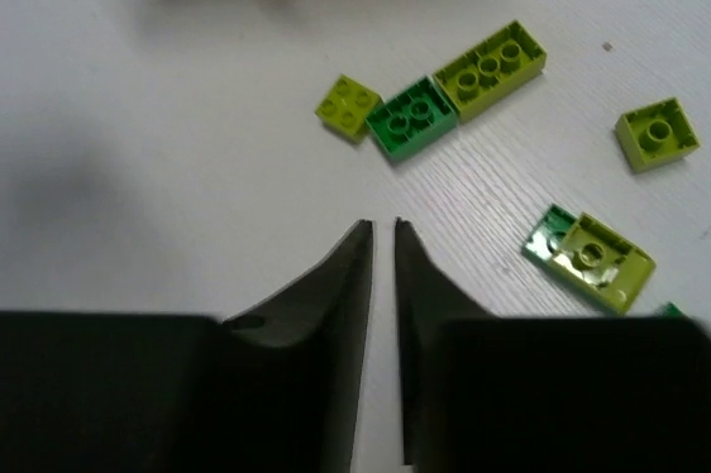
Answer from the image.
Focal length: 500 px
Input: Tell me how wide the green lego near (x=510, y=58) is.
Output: About 0.036 metres across.
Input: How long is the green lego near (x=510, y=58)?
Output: My estimate is 0.062 metres.
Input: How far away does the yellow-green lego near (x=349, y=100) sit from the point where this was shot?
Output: Roughly 0.313 metres from the viewpoint.
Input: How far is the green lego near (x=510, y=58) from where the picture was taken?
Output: Depth: 0.302 metres.
